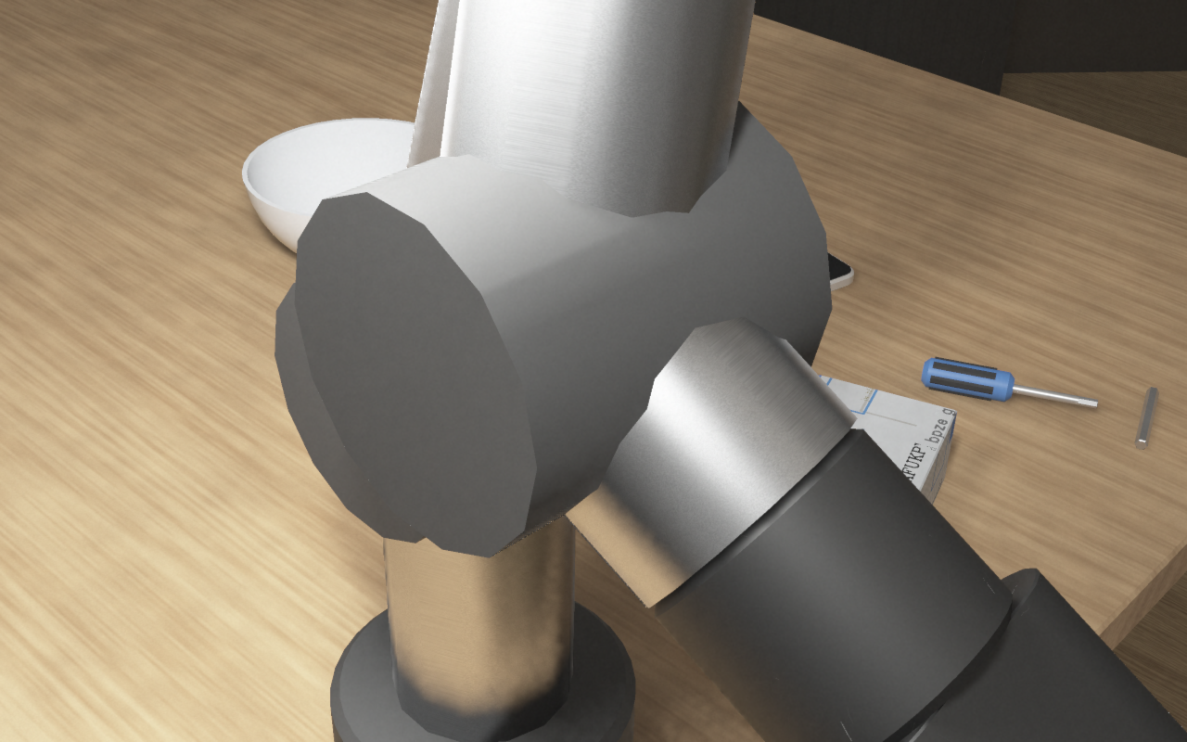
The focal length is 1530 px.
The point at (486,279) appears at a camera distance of 323 mm.
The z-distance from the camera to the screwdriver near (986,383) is 824 mm.
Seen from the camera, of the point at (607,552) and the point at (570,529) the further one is the point at (570,529).
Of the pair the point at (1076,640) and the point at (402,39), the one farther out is the point at (402,39).
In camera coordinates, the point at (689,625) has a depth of 361 mm.
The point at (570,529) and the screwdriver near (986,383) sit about 355 mm from each other.
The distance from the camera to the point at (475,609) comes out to 539 mm.
